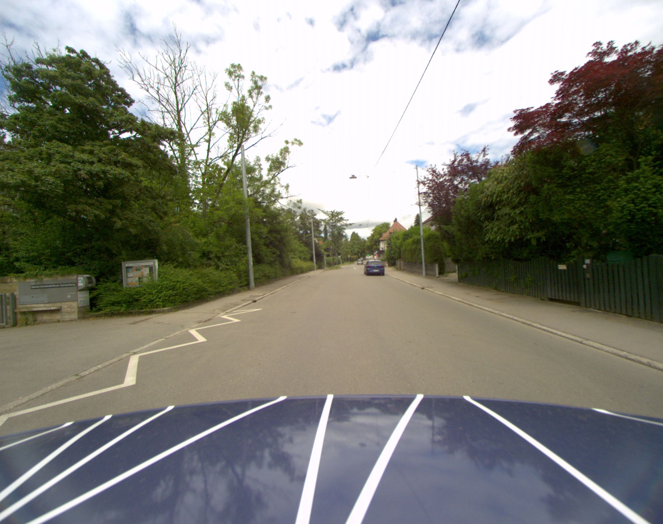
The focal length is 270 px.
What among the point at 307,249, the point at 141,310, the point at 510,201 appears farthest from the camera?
the point at 307,249

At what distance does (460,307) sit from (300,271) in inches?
970

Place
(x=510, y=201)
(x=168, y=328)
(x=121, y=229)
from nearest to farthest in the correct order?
(x=168, y=328)
(x=510, y=201)
(x=121, y=229)

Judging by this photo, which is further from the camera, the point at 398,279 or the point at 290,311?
the point at 398,279

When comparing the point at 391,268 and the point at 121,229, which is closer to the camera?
the point at 121,229

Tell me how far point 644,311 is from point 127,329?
12.8 metres

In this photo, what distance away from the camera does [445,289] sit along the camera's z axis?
13.2m

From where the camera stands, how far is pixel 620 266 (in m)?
5.85

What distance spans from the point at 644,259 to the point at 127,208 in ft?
47.1

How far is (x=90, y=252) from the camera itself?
32.2 ft

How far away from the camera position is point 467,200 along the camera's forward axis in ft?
36.7

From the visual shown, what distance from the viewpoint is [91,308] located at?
10321 mm

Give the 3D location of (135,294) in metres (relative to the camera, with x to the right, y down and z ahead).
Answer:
(-6.81, 1.13, 9.24)

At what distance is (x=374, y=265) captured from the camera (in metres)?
23.4

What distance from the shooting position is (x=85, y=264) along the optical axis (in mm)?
9775

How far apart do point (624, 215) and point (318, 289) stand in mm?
12874

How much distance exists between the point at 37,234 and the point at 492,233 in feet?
54.9

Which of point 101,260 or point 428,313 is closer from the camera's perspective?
point 428,313

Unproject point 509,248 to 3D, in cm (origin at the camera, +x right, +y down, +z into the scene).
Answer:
(604, -47, 899)

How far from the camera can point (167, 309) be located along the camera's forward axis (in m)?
9.42

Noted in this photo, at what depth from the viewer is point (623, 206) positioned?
5.26 metres

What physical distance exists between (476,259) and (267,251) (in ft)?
48.2

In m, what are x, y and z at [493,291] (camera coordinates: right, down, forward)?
(6.63, 1.21, 10.85)
